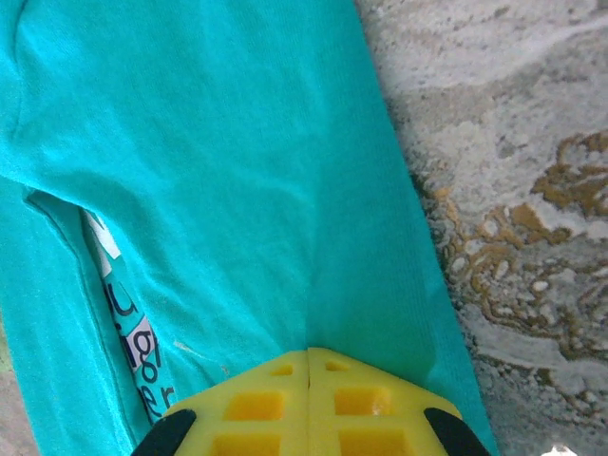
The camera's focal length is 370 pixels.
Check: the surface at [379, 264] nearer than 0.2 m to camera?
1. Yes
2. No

1. Yes

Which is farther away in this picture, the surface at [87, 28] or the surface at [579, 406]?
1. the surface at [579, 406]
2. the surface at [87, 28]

2. the surface at [87, 28]

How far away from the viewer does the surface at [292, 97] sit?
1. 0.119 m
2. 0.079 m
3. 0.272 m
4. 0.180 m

2. 0.079 m

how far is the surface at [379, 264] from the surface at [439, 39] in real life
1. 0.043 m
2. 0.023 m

1. 0.043 m

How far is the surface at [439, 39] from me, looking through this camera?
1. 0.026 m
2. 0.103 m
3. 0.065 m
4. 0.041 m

3. 0.065 m

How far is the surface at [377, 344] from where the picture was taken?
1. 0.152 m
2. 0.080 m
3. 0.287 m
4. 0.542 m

2. 0.080 m

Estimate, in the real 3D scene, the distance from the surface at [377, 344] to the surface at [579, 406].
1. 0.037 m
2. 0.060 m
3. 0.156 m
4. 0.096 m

1. 0.037 m

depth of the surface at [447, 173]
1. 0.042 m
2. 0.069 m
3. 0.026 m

2. 0.069 m

